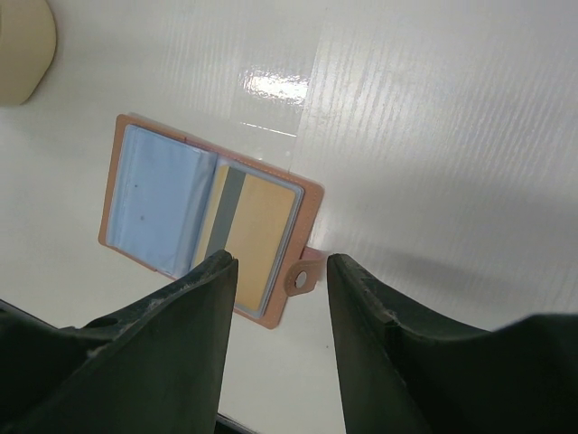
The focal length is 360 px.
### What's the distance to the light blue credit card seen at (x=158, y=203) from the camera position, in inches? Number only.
9.6

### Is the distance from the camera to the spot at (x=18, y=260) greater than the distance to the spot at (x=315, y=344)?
yes

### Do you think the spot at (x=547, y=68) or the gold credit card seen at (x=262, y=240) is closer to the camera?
spot at (x=547, y=68)

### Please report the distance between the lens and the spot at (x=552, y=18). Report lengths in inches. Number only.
6.7

